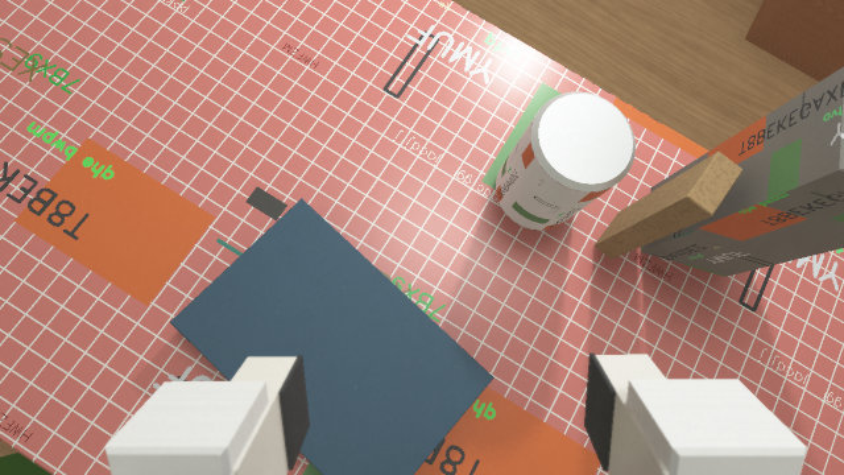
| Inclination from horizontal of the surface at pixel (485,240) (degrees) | 0 |
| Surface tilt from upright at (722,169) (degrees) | 90 |
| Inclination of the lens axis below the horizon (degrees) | 75 |
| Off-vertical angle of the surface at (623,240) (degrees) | 0 |
